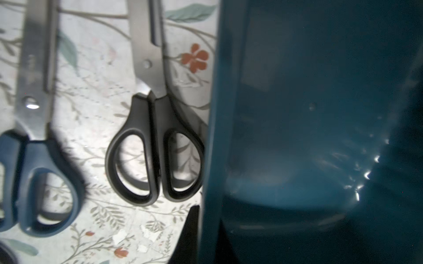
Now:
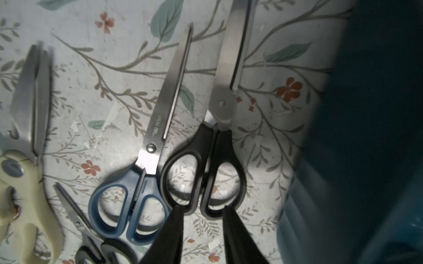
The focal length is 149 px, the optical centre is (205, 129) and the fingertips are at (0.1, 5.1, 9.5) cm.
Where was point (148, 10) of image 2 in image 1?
out of view
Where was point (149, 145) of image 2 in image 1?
[26, 99]
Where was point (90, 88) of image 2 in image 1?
out of view
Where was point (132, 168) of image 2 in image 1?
[7, 133]
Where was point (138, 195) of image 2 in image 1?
[23, 169]
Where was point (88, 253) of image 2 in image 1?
out of view
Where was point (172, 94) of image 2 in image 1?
[45, 38]
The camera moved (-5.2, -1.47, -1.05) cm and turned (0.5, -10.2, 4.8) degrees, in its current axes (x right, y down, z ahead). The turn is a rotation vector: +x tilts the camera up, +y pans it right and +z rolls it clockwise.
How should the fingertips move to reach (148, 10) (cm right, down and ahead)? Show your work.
Same point in image 1: out of view, so can't triangulate
Estimated depth ≈ 9.1 cm
Right of the camera ≈ -3.5 cm
Down from the camera ≈ -6.8 cm
Offset = (right, down, depth) − fingertips = (-3.5, -6.8, 9.1) − (0.1, 5.1, 9.5) = (-3.6, -11.9, -0.4) cm
Between the fingers? no
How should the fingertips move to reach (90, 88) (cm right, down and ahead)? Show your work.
Same point in image 1: out of view, so can't triangulate
Estimated depth ≈ 10.6 cm
Right of the camera ≈ -8.2 cm
Down from the camera ≈ -2.7 cm
Offset = (right, down, depth) − fingertips = (-8.2, -2.7, 10.6) − (0.1, 5.1, 9.5) = (-8.3, -7.8, 1.1) cm
Between the fingers? no
